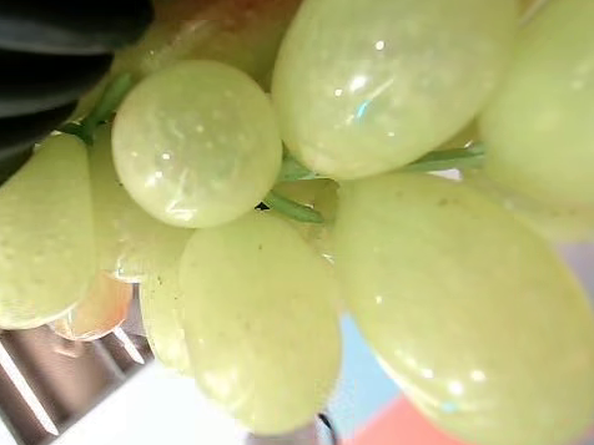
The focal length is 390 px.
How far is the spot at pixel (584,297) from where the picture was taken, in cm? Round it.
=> 7
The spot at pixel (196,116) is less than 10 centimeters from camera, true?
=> Yes.
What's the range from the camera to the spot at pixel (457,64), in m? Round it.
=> 0.05
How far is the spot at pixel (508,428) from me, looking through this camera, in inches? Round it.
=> 2
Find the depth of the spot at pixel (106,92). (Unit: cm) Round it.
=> 7
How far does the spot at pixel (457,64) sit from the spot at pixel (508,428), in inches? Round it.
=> 2
